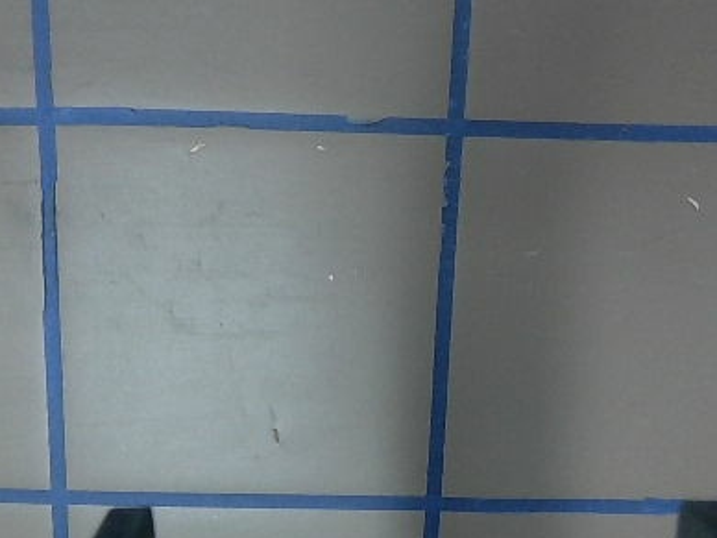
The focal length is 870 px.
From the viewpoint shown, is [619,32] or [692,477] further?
[692,477]

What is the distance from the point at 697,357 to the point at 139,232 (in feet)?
1.154

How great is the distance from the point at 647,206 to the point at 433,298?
5.51 inches

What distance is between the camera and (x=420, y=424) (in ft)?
1.773

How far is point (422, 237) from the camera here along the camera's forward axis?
52.2 cm

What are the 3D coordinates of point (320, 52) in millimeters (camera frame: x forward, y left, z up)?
(503, 22, 124)

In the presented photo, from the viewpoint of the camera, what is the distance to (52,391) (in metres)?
0.529

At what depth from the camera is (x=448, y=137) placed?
51.3 centimetres

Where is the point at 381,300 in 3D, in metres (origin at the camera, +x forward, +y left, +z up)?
(0.527, -0.014, -0.019)

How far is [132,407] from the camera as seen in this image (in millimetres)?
532

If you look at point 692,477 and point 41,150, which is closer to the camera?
point 41,150

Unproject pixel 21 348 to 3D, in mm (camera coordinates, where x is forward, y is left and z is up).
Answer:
(524, 206, -49)

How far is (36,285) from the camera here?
0.518 metres

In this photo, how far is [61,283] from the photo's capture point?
1.701ft

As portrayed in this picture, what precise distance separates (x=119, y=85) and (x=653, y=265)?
335 millimetres

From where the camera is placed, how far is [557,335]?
53.4 centimetres

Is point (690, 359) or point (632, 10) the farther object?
point (690, 359)

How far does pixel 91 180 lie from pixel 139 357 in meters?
0.110

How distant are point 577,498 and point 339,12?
0.335m

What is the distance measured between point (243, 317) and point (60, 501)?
0.168 metres

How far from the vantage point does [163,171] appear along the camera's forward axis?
510 mm
